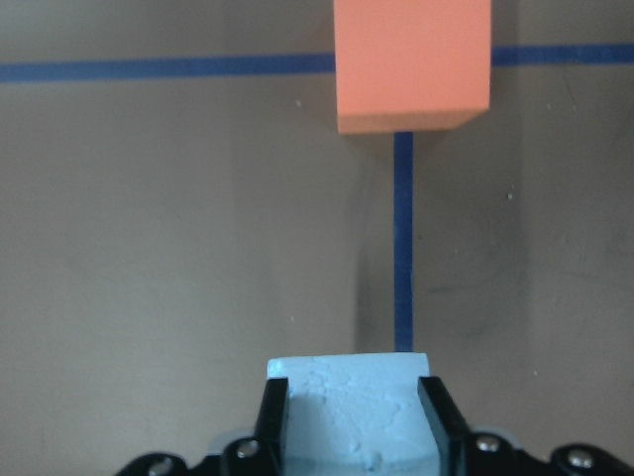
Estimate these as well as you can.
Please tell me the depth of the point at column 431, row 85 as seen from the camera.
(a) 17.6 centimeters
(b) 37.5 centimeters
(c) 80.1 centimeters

a

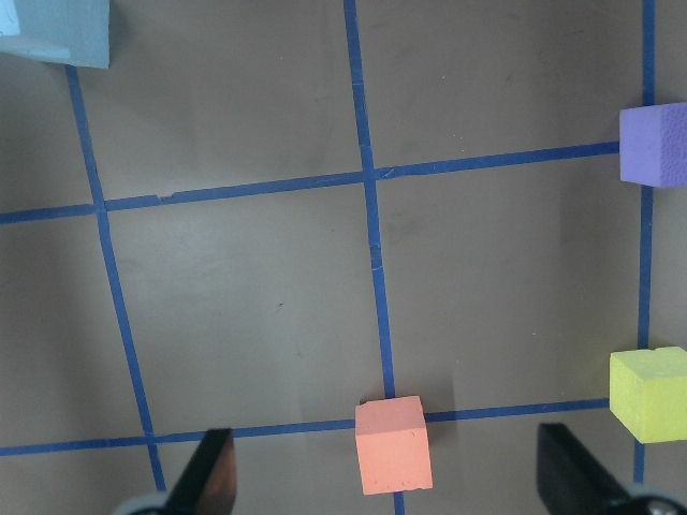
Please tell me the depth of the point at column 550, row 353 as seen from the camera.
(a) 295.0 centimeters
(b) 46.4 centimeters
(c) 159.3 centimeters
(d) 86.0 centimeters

b

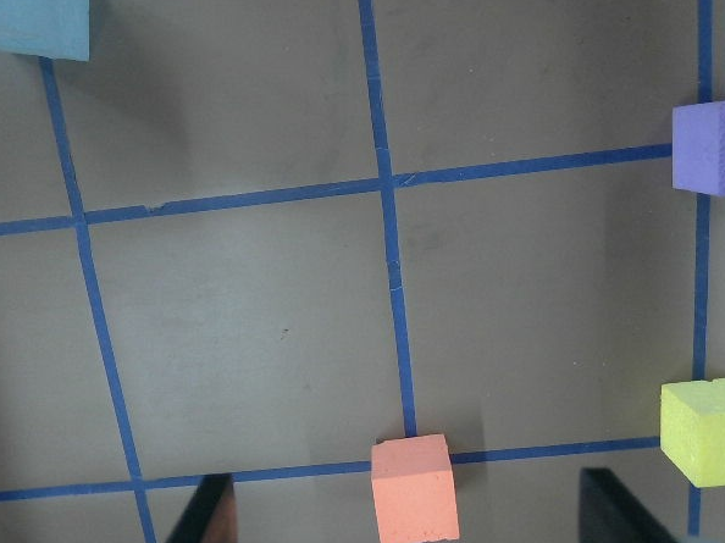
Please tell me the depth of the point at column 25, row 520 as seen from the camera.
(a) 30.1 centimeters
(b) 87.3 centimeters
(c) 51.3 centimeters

c

